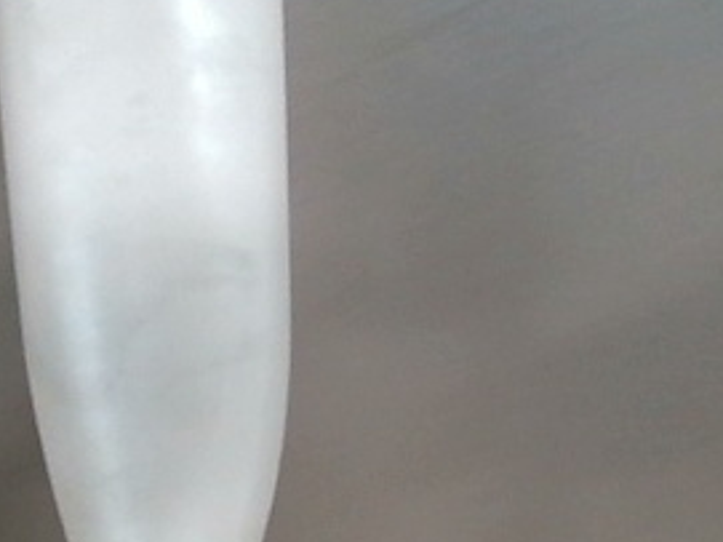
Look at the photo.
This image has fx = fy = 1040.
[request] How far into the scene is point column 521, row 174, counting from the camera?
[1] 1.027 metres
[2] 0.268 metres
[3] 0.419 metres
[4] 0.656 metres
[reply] 2
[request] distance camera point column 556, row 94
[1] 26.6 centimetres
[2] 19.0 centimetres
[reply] 1
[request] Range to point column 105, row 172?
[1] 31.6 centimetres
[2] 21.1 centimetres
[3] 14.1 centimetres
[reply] 3
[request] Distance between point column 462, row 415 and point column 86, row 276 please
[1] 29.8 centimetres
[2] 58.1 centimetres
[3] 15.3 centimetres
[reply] 3
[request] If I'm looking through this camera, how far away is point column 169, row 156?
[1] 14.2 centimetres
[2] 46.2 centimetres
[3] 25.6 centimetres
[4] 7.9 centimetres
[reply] 1
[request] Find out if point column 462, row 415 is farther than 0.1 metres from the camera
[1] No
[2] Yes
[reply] 2
